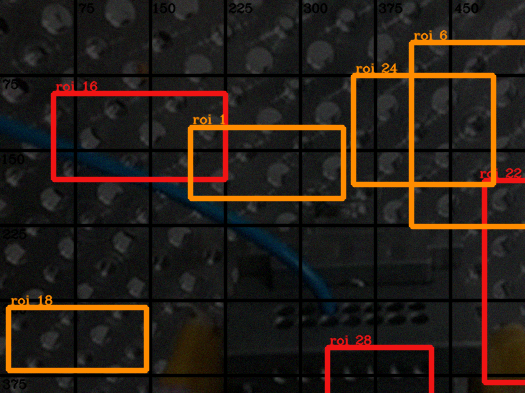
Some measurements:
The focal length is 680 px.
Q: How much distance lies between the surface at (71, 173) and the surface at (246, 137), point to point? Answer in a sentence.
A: Taking depth into account, the surface at (71, 173) and the surface at (246, 137) are 6.3 centimeters apart.
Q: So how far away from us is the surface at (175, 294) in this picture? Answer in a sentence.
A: The z-distance from the camera to the surface at (175, 294) is 27.0 centimeters.
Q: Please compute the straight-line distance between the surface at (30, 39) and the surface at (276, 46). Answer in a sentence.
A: A string stretched from the surface at (30, 39) to the surface at (276, 46) would measure 7.7 centimeters.
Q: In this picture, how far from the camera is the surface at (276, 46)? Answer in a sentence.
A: Judging by eye, the surface at (276, 46) is 22.7 centimeters from the camera.
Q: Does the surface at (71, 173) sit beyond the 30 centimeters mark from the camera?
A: No
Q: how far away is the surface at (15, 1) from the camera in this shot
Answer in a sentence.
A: Measured from the camera, the surface at (15, 1) is 22.8 centimeters away.
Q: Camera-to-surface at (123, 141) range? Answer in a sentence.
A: The camera sees the surface at (123, 141) at a depth of 24.5 centimeters.
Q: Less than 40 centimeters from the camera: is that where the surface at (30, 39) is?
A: Yes
